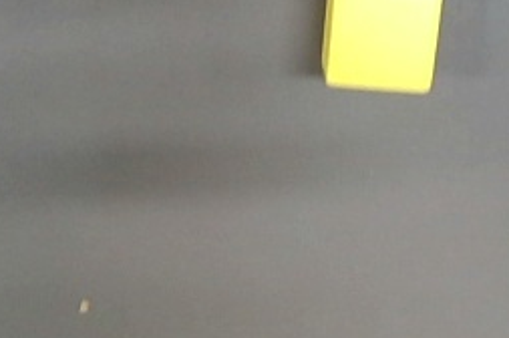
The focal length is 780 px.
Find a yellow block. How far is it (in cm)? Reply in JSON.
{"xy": [381, 17], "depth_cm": 35.5}
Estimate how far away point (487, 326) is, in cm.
44.0
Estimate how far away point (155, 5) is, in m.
0.395
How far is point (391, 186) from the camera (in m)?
0.420
